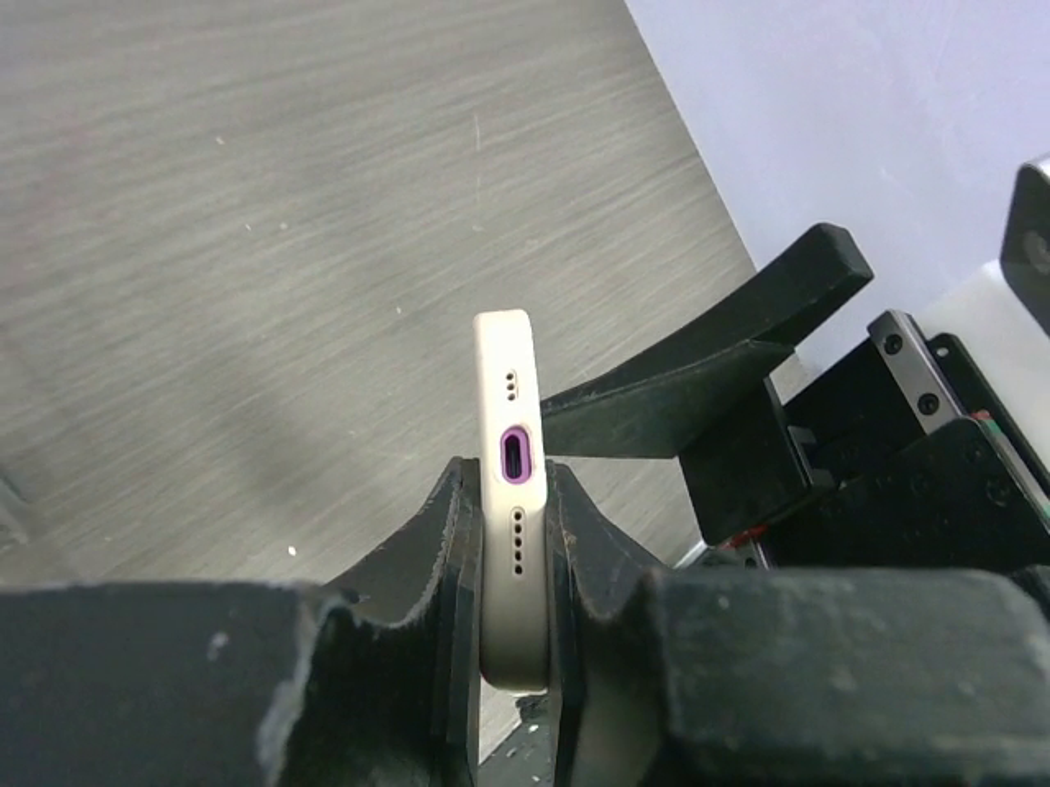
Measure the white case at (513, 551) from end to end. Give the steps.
Actual size: about 7.0 cm
Edges: (509, 312), (516, 691)
Size in the image = sqrt((516 - 509)^2 + (691 - 312)^2) = 379 px
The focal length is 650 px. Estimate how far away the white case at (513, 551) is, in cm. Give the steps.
Distance = focal length * actual size / size in the image = 650 * 7.0 / 379 = 12.0 cm
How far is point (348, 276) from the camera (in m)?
0.43
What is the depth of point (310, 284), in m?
0.42
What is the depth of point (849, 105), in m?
0.56
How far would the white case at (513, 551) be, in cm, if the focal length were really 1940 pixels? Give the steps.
Distance = focal length * actual size / size in the image = 1940 * 7.0 / 379 = 35.8 cm
